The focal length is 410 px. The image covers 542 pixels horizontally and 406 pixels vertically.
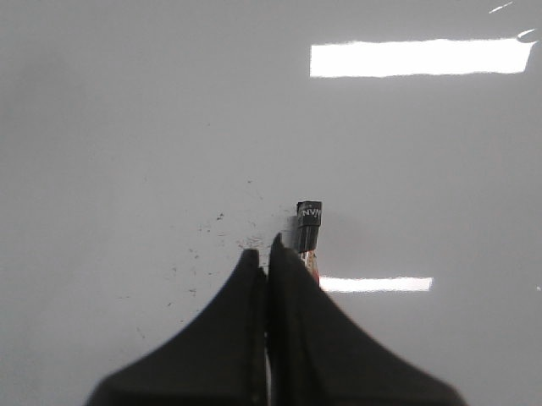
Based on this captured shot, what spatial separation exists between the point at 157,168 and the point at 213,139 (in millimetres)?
58

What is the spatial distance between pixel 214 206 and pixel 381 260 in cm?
15.3

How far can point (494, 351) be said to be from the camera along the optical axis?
0.342 m

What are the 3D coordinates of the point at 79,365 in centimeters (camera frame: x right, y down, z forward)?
(-15.2, 14.3, 33.0)

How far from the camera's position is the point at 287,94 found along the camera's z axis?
40.2 centimetres

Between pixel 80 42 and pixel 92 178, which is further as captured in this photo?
pixel 80 42

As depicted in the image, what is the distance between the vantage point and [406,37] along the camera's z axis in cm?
42.0

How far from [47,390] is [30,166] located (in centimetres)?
18.8

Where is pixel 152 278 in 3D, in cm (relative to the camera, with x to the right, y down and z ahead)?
(-10.0, 8.0, 35.1)

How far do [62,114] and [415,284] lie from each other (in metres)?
0.352

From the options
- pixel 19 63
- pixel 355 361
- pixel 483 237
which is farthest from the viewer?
pixel 19 63

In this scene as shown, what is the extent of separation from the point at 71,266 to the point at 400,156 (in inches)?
11.99

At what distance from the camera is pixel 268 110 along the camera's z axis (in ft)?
1.302

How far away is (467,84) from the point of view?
0.408 metres

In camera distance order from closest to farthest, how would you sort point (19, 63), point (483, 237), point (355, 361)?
point (355, 361), point (483, 237), point (19, 63)

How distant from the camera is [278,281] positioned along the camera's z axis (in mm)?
107

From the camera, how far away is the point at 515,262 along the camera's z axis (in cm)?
36.3

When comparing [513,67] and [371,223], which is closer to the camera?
[371,223]

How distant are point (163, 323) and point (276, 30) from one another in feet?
0.967

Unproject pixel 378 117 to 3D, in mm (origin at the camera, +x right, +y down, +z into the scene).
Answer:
(102, -64, 397)

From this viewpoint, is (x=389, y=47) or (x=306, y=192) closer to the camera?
(x=306, y=192)

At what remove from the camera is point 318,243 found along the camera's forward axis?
36.3 centimetres

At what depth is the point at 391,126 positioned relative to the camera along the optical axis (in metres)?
0.395
